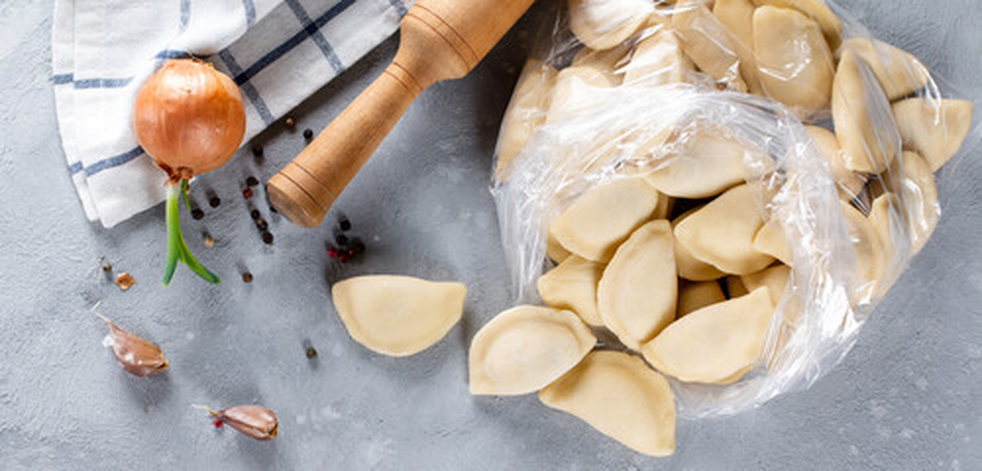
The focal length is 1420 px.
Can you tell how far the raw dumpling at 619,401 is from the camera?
approximately 77.7 cm
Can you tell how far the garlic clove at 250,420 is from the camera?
approximately 80.7 cm
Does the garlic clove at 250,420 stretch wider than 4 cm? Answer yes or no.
no
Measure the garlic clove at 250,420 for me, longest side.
approximately 4.3 cm
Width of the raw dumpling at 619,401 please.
approximately 4.5 cm
